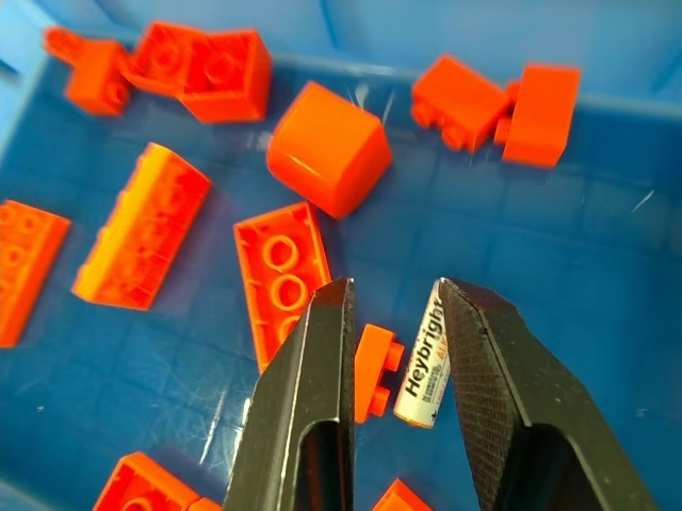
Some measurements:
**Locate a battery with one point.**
(x=423, y=367)

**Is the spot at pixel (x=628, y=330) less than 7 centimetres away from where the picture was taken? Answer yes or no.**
No.

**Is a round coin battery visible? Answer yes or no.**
No.

